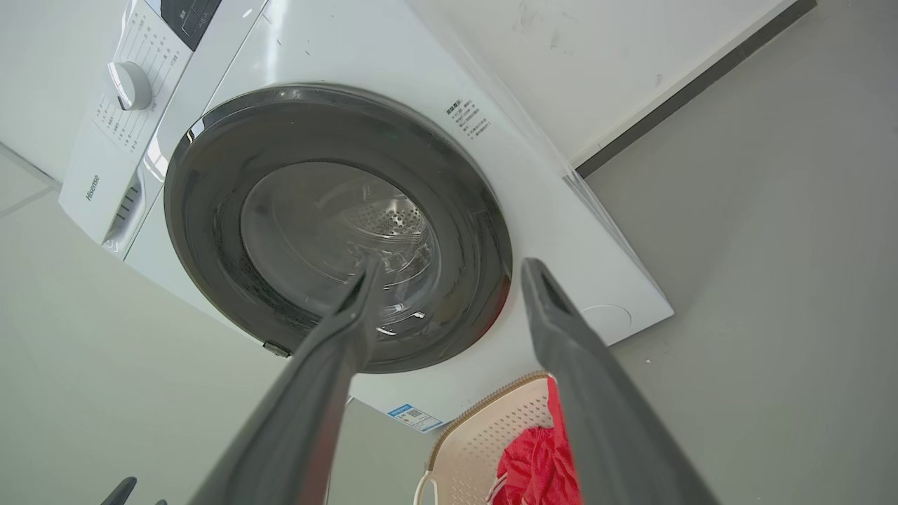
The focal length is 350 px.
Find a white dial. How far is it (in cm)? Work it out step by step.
Location: (131, 86)
Endpoints: (124, 61), (140, 109)
Size in pixels = sqrt((140 - 124)^2 + (109 - 61)^2) = 51 px
Real size ≈ 5.5 cm
Distance from the camera = focal length * real size / size in pixels = 350 * 5.5 / 51 = 37.7 cm
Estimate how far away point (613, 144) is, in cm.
98.7
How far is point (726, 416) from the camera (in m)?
0.459
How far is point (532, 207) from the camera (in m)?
0.460
